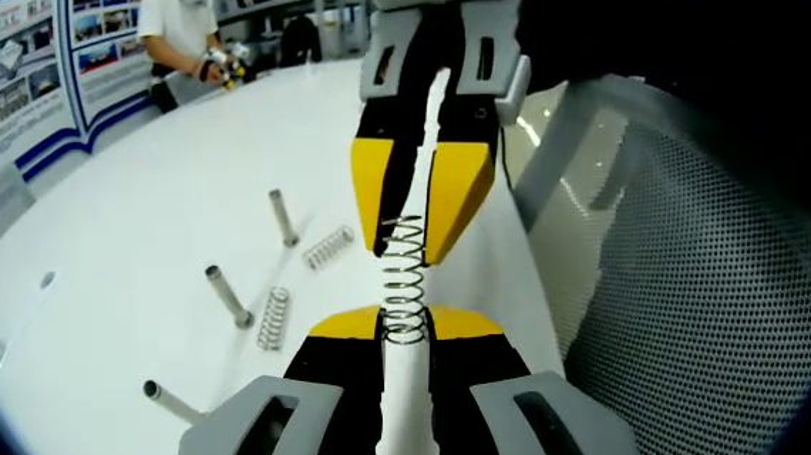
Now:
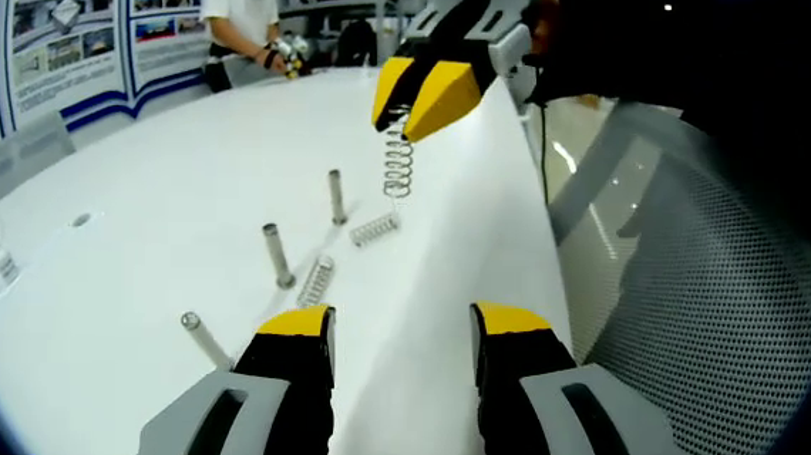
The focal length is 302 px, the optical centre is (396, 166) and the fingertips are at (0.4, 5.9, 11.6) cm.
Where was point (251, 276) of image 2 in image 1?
[209, 321]
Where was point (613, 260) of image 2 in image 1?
[591, 238]
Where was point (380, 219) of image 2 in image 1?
[332, 236]
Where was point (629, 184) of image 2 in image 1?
[598, 150]
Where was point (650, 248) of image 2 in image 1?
[630, 222]
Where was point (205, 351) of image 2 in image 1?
[173, 413]
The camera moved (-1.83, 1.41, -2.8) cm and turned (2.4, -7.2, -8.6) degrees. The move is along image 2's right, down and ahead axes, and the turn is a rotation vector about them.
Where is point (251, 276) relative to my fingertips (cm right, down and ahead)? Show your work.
Match in image 1: (209, 321)
Lens distortion: too large to triangulate
Depth ≈ 23.0 cm
Right of the camera ≈ -12.7 cm
Down from the camera ≈ 9.7 cm
Offset = (right, down, depth) − fingertips = (-12.7, 9.7, 23.0) − (0.4, 5.9, 11.6) = (-13.1, 3.8, 11.4) cm
Would the fingertips close on that exact spot? no
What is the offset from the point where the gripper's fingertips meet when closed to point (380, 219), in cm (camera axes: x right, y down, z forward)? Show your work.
Match in image 1: (332, 236)
Lens distortion: too large to triangulate
Depth ≈ 30.0 cm
Right of the camera = (x − centre x) × depth ÷ focal length = (380 − 396) × 30.0 ÷ 302 = -1.6 cm
Down from the camera = (y − centre y) × depth ÷ focal length = (219 − 166) × 30.0 ÷ 302 = 5.3 cm
Offset = (right, down, depth) − fingertips = (-1.6, 5.3, 30.0) − (0.4, 5.9, 11.6) = (-2.0, -0.6, 18.4) cm
Would the fingertips close on that exact spot? no
